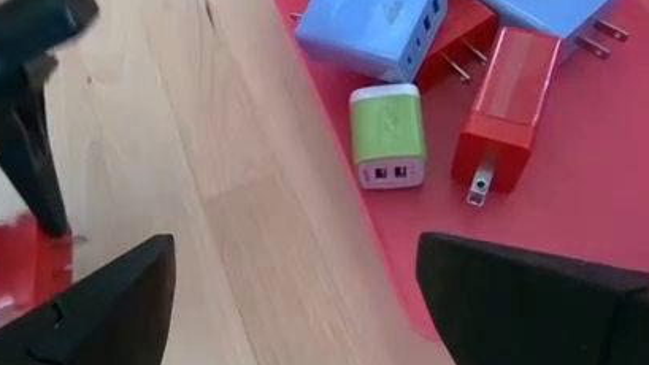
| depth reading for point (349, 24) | 24.1 centimeters |
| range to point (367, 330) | 23.1 centimeters |
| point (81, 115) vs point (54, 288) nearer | Point (54, 288) |
